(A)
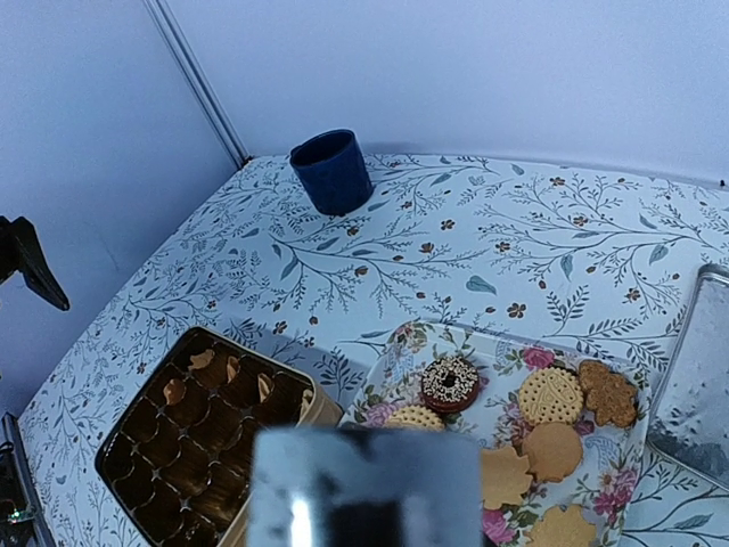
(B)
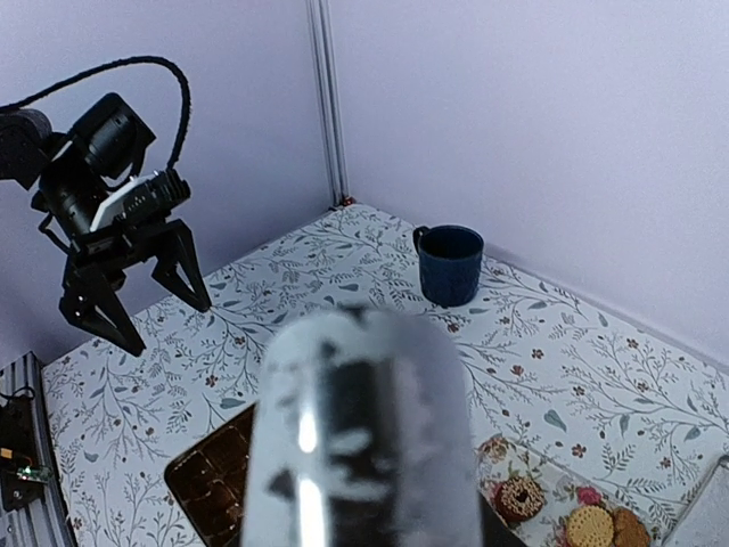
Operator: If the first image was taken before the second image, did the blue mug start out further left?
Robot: yes
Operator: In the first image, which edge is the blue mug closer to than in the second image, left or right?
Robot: left
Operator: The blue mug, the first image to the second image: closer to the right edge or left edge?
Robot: right edge
